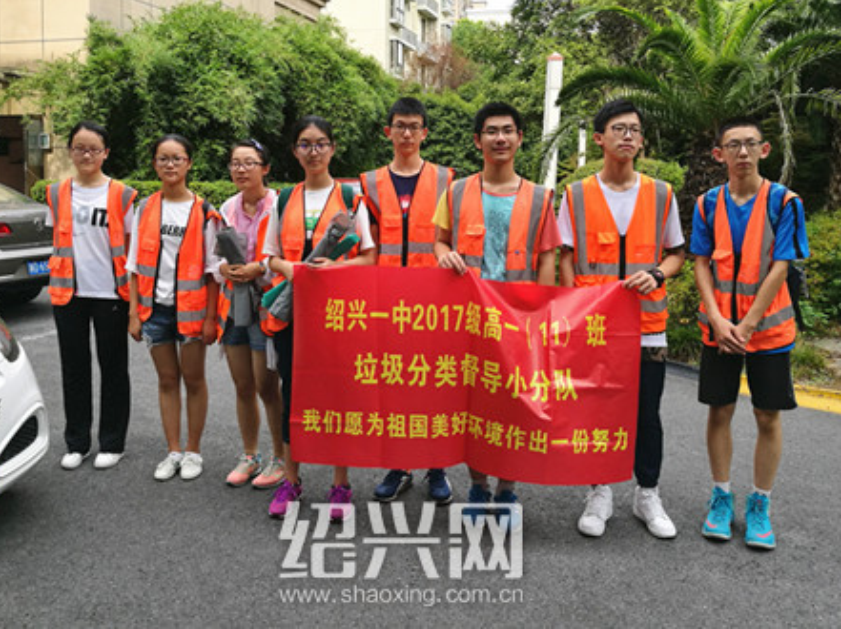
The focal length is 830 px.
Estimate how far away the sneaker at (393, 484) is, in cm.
381.3
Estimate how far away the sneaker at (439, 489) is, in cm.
380.6
